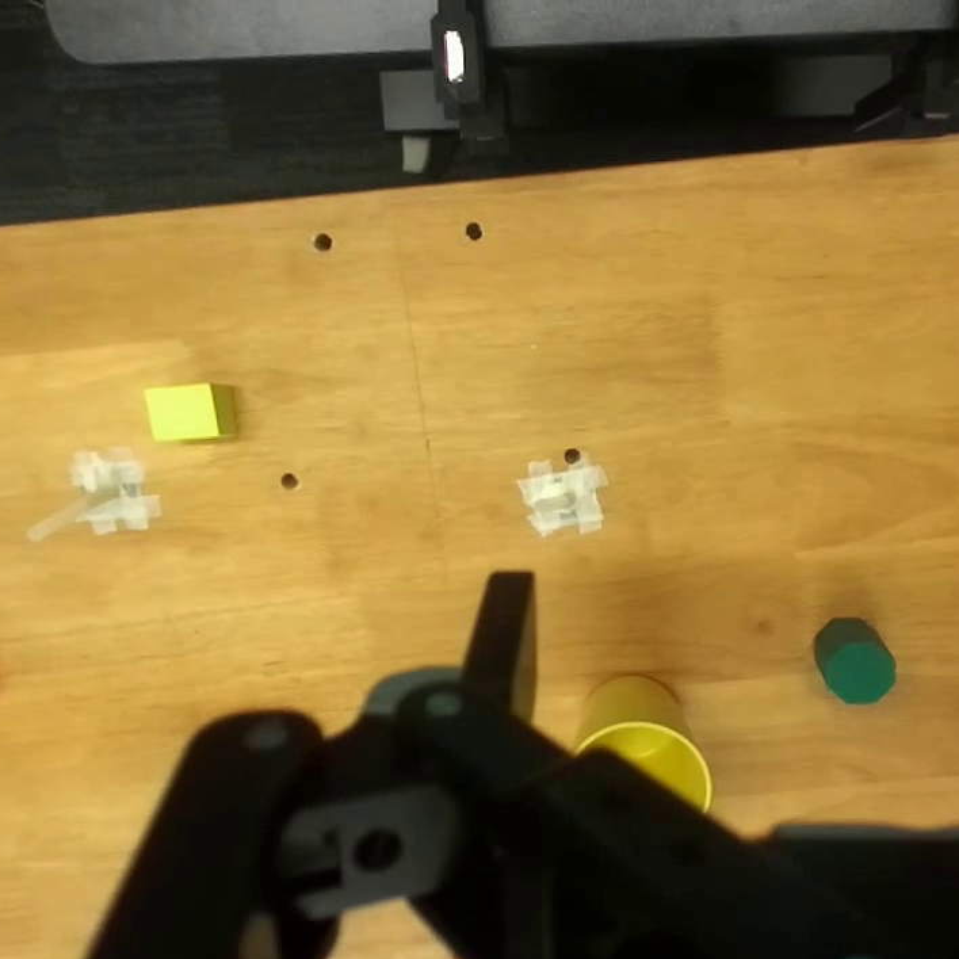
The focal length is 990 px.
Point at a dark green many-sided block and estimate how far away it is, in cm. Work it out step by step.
Position in the image: (855, 665)
Edges: (827, 622), (879, 701)
Size in the image = sqrt((879 - 827)**2 + (701 - 622)**2) = 95 px
Physical size ~ 5.2 cm
Distance = focal length * physical size / size in the image = 990 * 5.2 / 95 = 54.2 cm
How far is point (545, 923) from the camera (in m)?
0.098
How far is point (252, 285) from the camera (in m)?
0.531
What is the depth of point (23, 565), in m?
0.568
